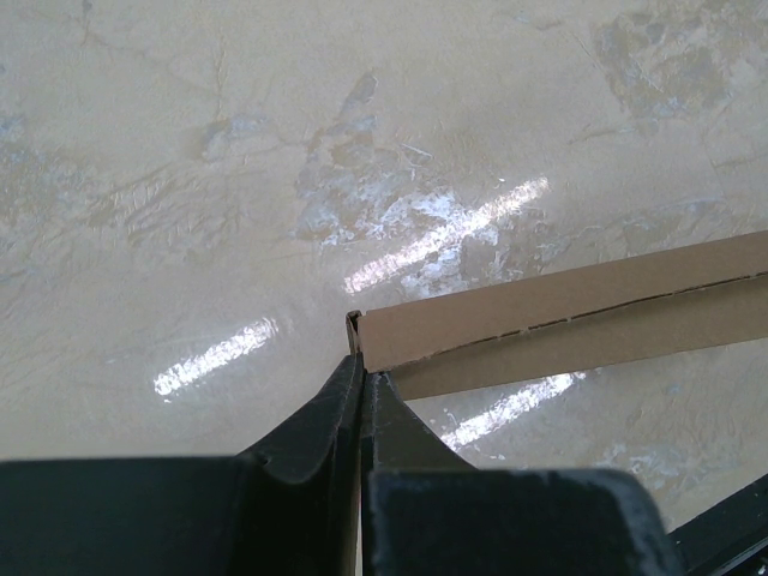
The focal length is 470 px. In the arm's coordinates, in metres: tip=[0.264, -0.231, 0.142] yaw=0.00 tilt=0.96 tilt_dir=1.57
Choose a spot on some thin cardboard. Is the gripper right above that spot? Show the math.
Thin cardboard: pixel (694, 297)
Going straight down, the gripper lands at: (375, 358)
Gap right in the picture ≈ 0.108 m
Gap up in the picture ≈ 0.023 m
Picture right, in the arm's axes = (cos(yaw), sin(yaw)) = (cos(0.00), sin(0.00)) = (1.000, 0.000)
Picture up, in the arm's axes = (-sin(yaw), cos(yaw)) = (0.000, 1.000)
Move = gap right × picture right + gap up × picture up = 0.108 × (1.000, 0.000) + 0.023 × (0.000, 1.000) = (0.108, 0.023) m
Target = tip + move = (0.264, -0.231) + (0.108, 0.023) = (0.372, -0.208) m
Distance to move = √(0.108² + 0.023²) = 0.110 m
Lined up (within 0.02 m)? 0.110 ≥ 0.02, so no
